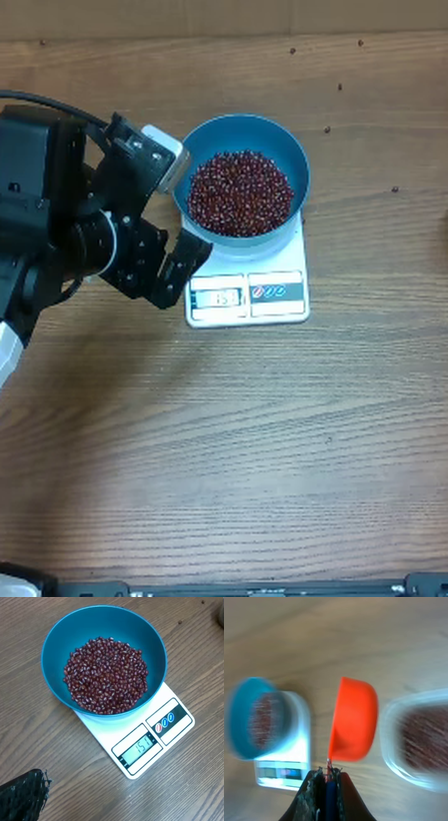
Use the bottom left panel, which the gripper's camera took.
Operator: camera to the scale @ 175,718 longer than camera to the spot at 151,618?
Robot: no
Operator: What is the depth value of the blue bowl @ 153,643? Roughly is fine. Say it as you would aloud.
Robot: two hundred ninety-eight millimetres
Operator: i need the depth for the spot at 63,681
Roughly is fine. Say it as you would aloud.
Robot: three hundred twenty millimetres
